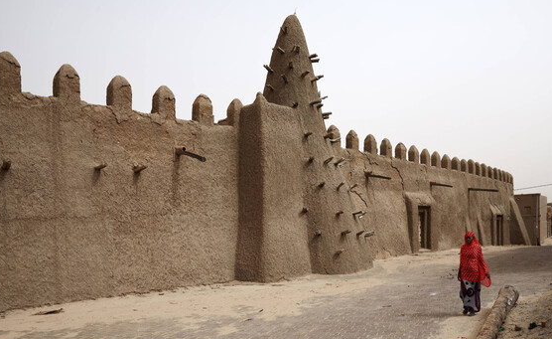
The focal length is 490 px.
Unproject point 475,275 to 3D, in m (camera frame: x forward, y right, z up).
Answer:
(6.86, 2.80, -1.50)

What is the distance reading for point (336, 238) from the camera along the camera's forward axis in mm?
11661

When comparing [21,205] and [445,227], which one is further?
[445,227]

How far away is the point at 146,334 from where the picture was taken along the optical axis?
6128mm

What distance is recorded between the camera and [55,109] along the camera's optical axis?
8578 mm

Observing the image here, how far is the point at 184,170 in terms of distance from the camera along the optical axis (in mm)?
10146

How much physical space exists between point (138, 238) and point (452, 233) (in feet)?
47.9

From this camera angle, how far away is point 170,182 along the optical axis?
9898 millimetres

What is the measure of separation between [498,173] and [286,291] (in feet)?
70.1

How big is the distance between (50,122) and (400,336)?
6601 millimetres

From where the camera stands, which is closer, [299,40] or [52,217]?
[52,217]

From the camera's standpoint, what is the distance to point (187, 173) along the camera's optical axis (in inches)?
401

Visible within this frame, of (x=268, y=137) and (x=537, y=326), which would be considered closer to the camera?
(x=537, y=326)

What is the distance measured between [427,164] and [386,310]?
43.3 ft

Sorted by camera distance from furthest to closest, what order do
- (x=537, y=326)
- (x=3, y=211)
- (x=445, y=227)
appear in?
1. (x=445, y=227)
2. (x=3, y=211)
3. (x=537, y=326)

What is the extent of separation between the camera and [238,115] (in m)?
11.3

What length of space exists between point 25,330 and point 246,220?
16.6 ft

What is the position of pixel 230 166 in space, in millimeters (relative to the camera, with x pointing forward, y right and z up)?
(10903, -999, 66)

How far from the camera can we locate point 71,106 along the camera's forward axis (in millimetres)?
8793

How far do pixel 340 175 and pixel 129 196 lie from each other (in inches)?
226

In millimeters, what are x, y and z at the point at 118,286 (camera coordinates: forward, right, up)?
(8822, -2809, -2092)

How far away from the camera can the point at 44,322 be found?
6.93 metres

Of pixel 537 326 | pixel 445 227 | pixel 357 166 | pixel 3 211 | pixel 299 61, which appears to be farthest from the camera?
pixel 445 227
